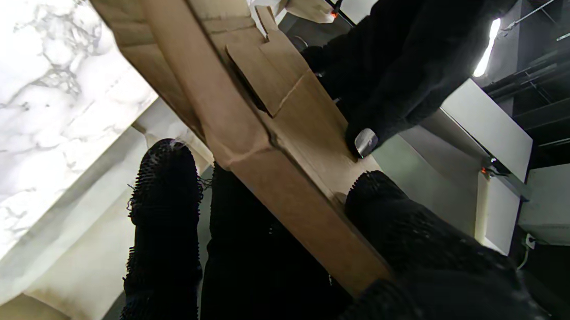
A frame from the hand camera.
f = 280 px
Question: which one is more distant the point at 330,10 or the point at 515,112
Answer: the point at 515,112

Question: I want to know how far the point at 143,139 is from the camera. No need to be exact.
Answer: 713 millimetres

Question: Report the depth value at the point at 105,69. No need to be exact.
Answer: 308 millimetres

